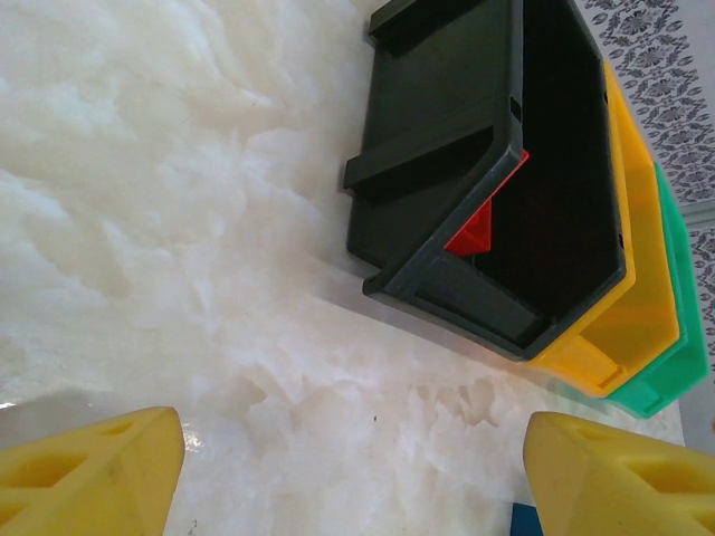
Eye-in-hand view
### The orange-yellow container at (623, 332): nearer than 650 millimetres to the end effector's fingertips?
Yes

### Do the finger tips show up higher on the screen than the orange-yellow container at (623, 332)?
No

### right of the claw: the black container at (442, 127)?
Yes

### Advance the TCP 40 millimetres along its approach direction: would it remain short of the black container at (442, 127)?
Yes

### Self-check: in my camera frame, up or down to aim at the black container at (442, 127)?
Up

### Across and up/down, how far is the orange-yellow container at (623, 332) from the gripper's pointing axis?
Right: 187 millimetres, then down: 98 millimetres

